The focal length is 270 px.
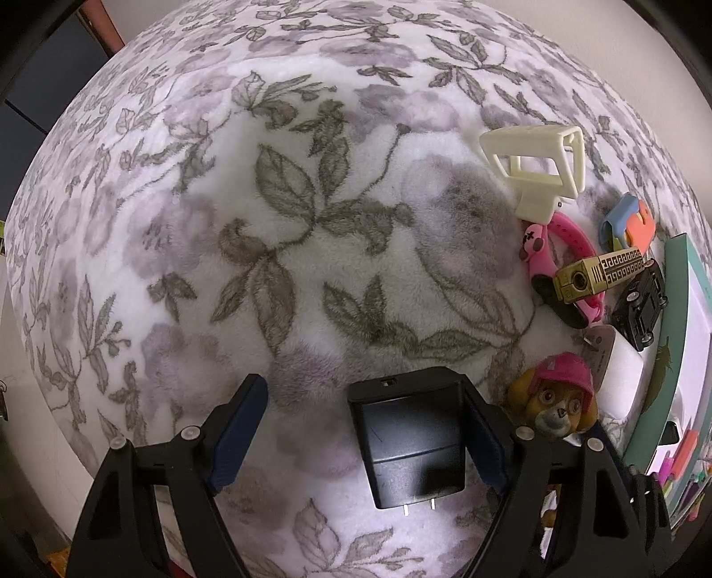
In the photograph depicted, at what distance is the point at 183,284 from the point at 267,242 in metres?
0.051

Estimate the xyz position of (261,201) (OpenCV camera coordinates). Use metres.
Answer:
(-0.047, -0.053, 0.127)

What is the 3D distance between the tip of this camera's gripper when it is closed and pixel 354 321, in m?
0.030

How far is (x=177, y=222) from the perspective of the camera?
0.415 feet

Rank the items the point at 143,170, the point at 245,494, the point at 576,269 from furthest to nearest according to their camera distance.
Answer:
the point at 143,170 > the point at 245,494 > the point at 576,269

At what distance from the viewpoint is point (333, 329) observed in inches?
4.70

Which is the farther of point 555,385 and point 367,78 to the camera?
point 367,78

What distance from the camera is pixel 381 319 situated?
0.393 feet

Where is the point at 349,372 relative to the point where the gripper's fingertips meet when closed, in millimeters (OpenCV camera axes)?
(-2, -6, -13)

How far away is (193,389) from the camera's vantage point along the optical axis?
0.381ft

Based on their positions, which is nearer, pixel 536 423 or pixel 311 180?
pixel 536 423

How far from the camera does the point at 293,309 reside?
0.395 ft

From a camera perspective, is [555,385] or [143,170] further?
[143,170]

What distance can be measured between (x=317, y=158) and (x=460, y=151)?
0.080 m

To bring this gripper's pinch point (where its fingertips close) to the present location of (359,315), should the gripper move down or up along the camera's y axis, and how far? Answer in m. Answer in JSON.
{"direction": "up", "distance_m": 0.031}

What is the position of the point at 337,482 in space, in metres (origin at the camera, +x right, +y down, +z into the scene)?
(-0.008, 0.084, 0.111)

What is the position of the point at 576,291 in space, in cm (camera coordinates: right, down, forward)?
(9.3, -0.6, 8.7)

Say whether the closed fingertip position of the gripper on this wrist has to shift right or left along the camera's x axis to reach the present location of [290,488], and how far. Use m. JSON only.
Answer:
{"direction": "left", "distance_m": 0.032}

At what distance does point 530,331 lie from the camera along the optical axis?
0.387ft

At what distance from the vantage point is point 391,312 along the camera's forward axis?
0.394 ft

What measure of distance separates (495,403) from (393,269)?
0.082 m

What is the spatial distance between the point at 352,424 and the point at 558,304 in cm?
11.8

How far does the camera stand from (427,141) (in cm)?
13.0

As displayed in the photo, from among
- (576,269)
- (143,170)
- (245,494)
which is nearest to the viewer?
(576,269)

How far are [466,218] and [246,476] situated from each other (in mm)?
172

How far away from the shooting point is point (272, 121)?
0.437 feet

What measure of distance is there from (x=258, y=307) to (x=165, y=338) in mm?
58
